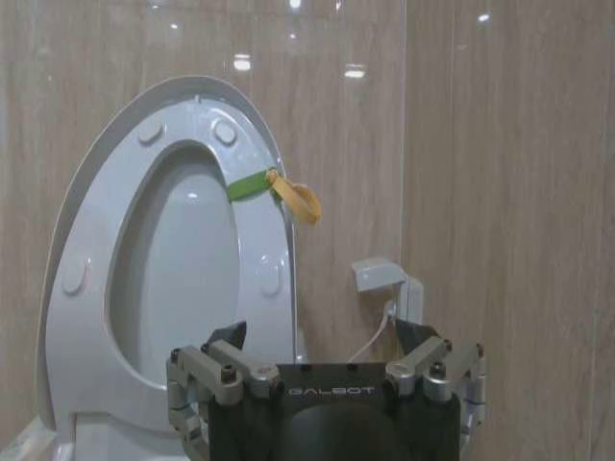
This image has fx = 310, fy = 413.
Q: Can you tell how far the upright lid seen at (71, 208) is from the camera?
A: 501 mm.
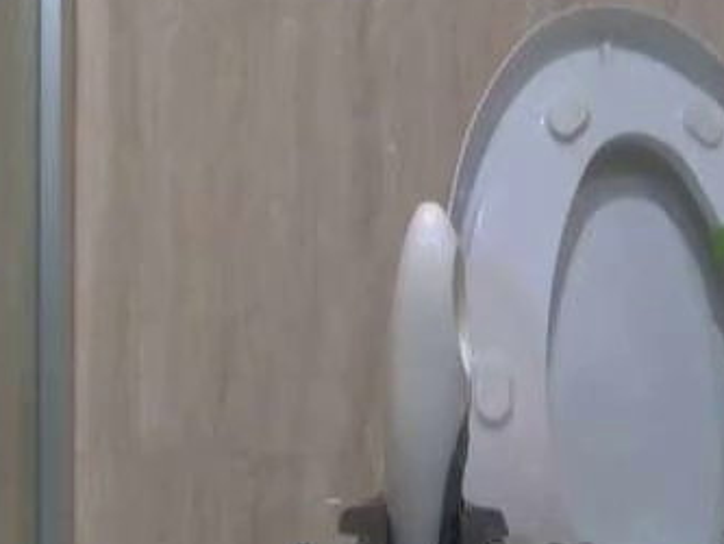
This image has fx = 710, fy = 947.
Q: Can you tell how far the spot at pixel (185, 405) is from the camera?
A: 857 mm.
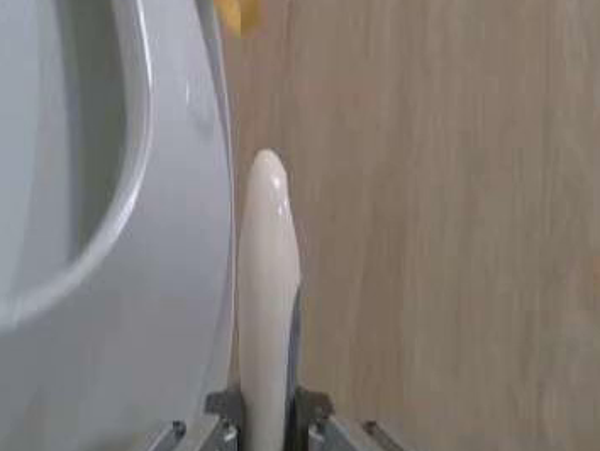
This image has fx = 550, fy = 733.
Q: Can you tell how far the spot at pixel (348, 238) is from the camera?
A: 651 mm.
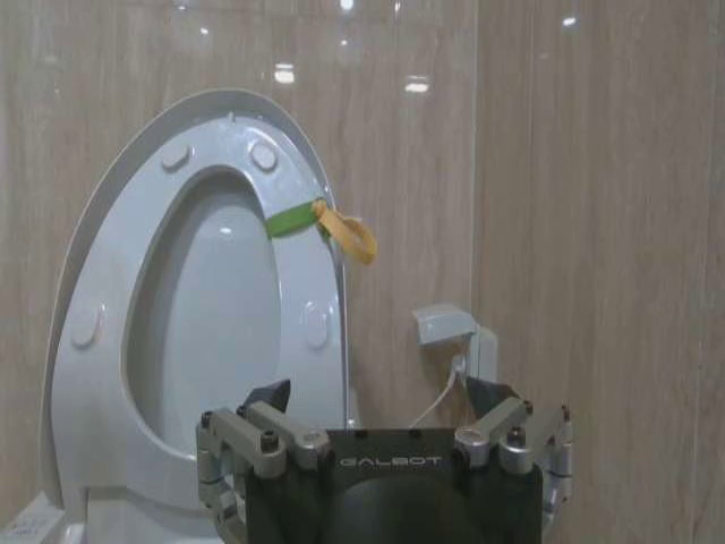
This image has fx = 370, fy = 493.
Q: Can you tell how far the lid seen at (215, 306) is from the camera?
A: 538 mm.
